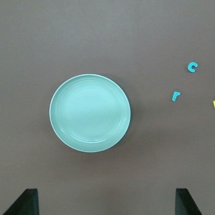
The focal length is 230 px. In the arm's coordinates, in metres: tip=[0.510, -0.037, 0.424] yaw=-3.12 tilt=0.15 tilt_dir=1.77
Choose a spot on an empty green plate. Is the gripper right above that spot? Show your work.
Empty green plate: pixel (90, 112)
Going straight down, the gripper lands at: (113, 90)
Error right in the image ~ -0.060 m
Error up in the image ~ -0.055 m
Image right, in the arm's axes = (cos(yaw), sin(yaw)) = (cos(-3.12), sin(-3.12)) = (-1.000, -0.022)
Image up, in the arm's axes = (-sin(yaw), cos(yaw)) = (0.022, -1.000)
Move = error right * image right + error up * image up = -0.060 * (-1.000, -0.022) + (-0.055) * (0.022, -1.000) = (0.059, 0.056) m
New position = tip + move = (0.510, -0.037) + (0.059, 0.056) = (0.569, 0.019) m
Distance to move = sqrt(0.059**2 + 0.056**2) = 0.081 m
Lined up (within 0.02 m)? 0.081 >= 0.02, so no
